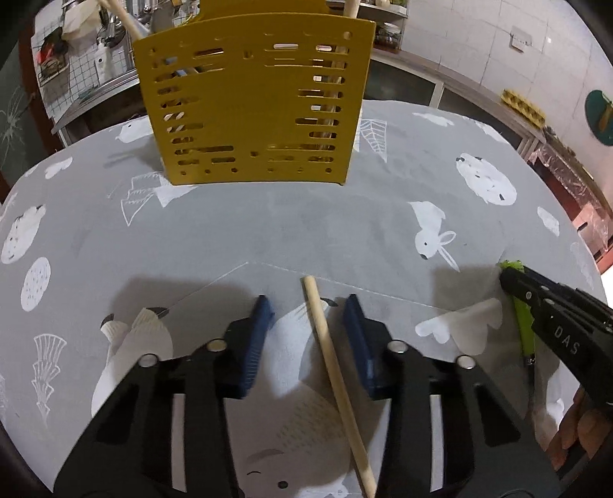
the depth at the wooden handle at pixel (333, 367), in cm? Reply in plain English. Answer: From where the picture was taken, the wooden handle at pixel (333, 367) is about 10.4 cm away.
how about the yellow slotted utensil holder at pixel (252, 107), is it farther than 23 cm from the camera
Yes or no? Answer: No.
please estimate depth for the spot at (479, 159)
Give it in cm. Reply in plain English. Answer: The distance between the lens and the spot at (479, 159) is 24.2 cm.
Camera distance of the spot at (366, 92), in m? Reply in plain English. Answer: The spot at (366, 92) sits 1.182 m from the camera.
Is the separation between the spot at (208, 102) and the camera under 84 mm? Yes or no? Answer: No.
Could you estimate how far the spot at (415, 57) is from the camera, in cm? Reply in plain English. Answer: The z-distance from the camera to the spot at (415, 57) is 100.2 cm.
